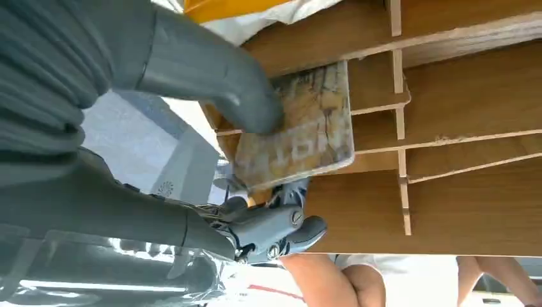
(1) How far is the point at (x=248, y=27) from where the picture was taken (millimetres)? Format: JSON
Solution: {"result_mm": 134}
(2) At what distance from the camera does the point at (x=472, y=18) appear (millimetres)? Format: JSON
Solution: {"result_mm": 106}
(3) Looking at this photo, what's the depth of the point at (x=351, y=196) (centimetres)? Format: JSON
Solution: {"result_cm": 21.4}
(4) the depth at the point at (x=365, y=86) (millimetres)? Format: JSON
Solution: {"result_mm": 139}
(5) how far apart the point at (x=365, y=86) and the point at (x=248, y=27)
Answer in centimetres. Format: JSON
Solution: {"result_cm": 6.4}
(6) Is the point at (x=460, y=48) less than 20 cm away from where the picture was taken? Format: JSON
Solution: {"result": true}
